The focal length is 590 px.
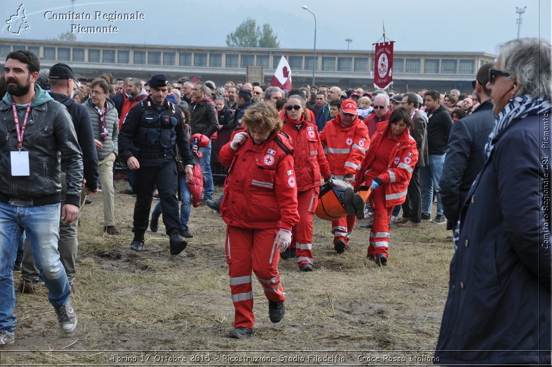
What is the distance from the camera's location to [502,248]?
8.88ft

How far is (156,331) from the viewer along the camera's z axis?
17.5 ft

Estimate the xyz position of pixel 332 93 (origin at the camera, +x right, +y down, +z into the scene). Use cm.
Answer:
(118, -188, 1227)

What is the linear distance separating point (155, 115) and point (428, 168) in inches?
243

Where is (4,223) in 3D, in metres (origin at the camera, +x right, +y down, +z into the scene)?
(-2.15, 0.31, 4.66)

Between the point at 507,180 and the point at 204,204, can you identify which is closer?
the point at 507,180

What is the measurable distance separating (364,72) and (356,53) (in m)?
4.17

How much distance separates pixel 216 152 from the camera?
48.2 feet

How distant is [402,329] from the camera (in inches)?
218

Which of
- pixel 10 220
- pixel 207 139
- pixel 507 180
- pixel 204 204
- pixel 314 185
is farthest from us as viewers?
pixel 204 204

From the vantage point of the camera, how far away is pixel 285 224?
5.05 metres

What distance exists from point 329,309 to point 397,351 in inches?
48.9

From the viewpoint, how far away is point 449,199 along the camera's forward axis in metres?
4.68

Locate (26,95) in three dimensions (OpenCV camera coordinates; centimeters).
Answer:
(-202, -71, 475)

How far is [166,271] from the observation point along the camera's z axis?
7.54 m

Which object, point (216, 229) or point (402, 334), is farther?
point (216, 229)

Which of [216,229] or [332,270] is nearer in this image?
[332,270]

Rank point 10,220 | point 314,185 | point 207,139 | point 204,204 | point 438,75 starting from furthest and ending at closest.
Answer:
1. point 438,75
2. point 204,204
3. point 207,139
4. point 314,185
5. point 10,220

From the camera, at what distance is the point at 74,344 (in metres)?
4.96

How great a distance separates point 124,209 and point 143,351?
735 cm

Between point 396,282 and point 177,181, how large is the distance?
328 cm

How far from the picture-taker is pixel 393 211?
39.4 ft

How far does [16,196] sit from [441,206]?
8.83m
